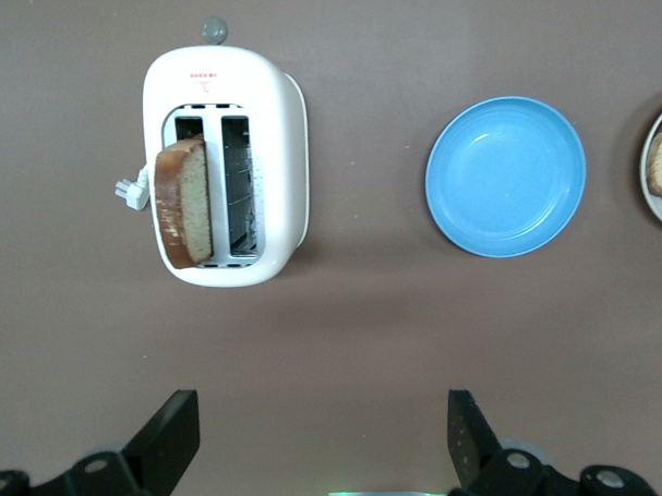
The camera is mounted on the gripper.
Wrist camera view: which way, up or down, to aim the gripper at the slice near (181, 168)?
1. up 2. down
-> 1. up
What forward distance along the gripper's pointing direction separates the fingertips from the slice near (181, 168)?
1. 9.8 inches 2. 6.8 inches
-> 2. 6.8 inches
Relative to where the hand is now, is the slice near (181, 168) left or right?
1. left 2. right
-> 1. left
